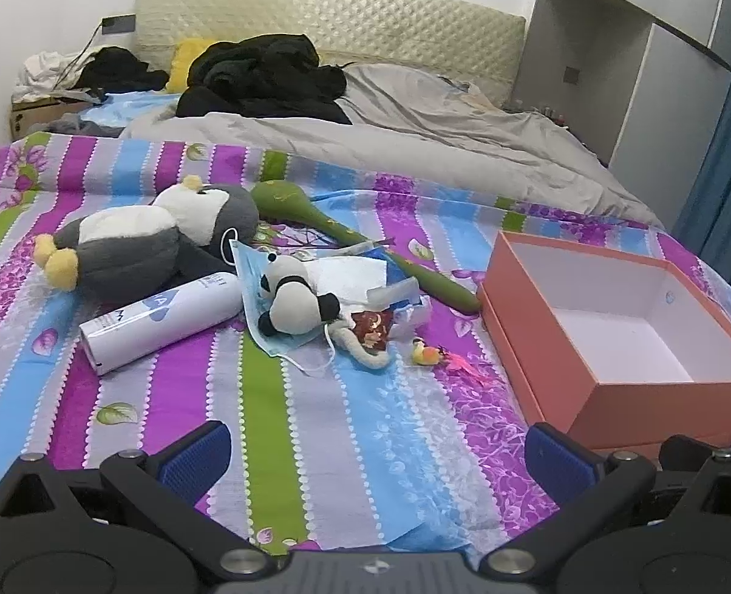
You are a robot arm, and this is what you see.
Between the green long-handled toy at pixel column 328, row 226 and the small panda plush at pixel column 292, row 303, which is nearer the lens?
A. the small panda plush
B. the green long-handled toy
A.
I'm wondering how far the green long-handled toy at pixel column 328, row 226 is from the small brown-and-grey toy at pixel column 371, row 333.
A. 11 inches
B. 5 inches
A.
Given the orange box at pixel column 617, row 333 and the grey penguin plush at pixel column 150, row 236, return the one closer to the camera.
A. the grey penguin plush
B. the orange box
A.
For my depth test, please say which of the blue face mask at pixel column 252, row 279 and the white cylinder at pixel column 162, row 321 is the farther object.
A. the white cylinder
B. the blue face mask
B.
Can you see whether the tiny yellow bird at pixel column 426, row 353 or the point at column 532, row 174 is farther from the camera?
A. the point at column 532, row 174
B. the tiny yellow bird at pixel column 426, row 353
A.
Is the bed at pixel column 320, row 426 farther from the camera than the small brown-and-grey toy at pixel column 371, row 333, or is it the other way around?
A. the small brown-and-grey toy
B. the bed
A.
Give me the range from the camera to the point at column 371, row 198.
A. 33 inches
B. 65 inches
A.
